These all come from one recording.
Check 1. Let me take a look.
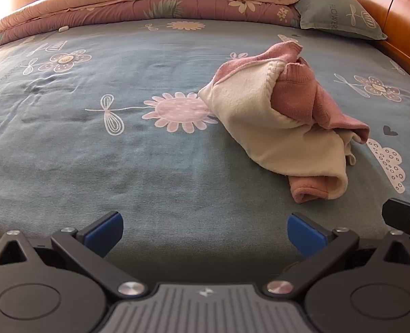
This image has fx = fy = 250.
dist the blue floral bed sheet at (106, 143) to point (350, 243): 37.4 cm
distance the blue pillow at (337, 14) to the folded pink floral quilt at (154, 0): 79.9 cm
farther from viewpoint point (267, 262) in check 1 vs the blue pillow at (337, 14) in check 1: The blue pillow at (337, 14) in check 1
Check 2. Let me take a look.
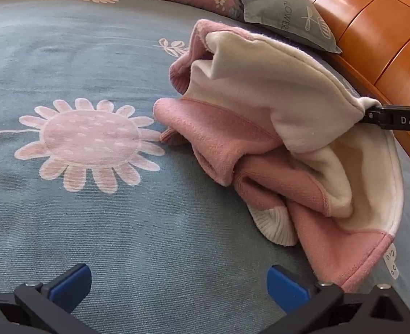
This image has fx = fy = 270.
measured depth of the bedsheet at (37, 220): 16.6 cm
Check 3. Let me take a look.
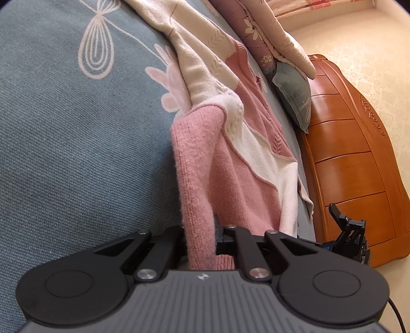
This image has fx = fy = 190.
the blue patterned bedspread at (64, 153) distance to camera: 8.2 cm
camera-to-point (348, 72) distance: 113.5 cm
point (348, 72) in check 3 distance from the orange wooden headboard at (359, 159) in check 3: 95.9 cm
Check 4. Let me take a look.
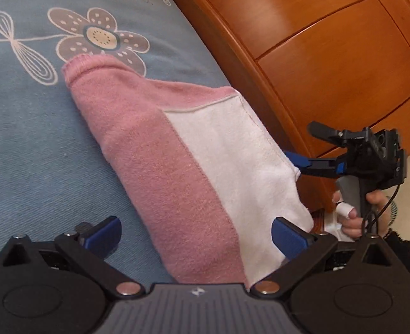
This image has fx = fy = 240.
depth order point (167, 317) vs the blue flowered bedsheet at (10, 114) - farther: The blue flowered bedsheet at (10, 114)
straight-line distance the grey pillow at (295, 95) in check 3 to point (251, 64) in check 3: 35.5 cm
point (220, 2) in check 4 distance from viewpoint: 48.7 cm
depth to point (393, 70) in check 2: 74.2 cm
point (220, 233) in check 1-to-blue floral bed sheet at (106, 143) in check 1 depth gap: 9.4 cm
